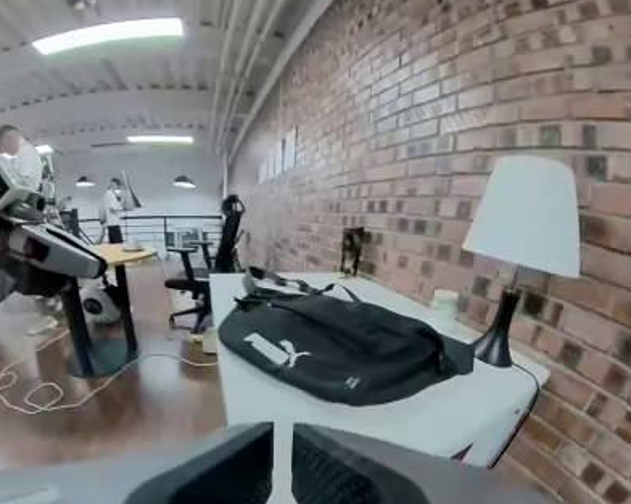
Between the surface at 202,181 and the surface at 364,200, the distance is 423 centimeters.
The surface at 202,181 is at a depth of 438 centimeters.
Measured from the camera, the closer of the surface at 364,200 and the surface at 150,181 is the surface at 364,200.
